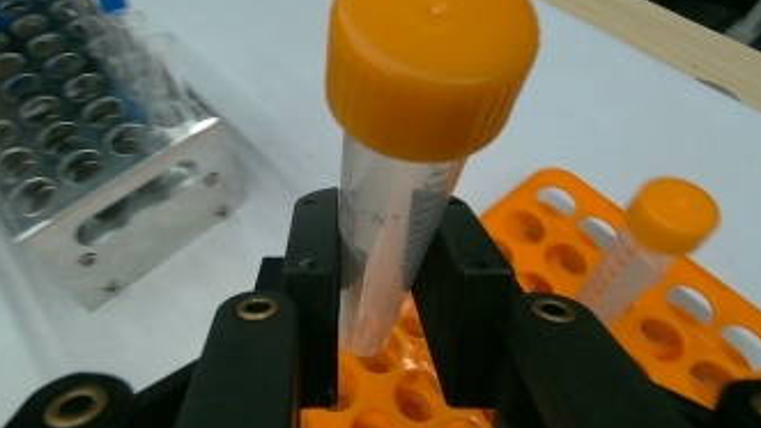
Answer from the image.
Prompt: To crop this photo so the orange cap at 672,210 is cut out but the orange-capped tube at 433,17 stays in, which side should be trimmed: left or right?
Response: right

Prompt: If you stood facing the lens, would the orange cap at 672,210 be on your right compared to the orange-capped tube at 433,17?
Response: no

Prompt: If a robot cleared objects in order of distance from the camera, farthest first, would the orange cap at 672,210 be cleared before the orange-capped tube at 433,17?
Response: yes

